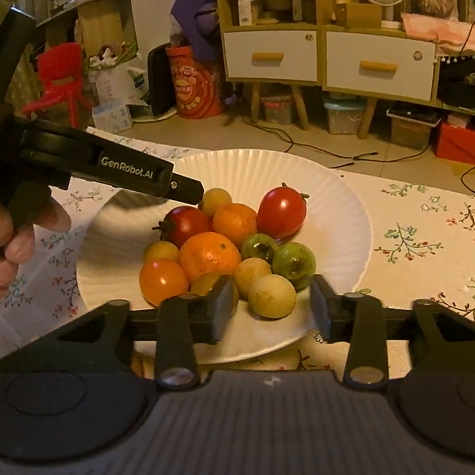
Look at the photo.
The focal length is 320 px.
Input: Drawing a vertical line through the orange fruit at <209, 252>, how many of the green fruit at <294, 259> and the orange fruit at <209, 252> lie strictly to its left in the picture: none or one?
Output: none
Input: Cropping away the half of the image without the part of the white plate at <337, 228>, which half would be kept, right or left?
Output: right
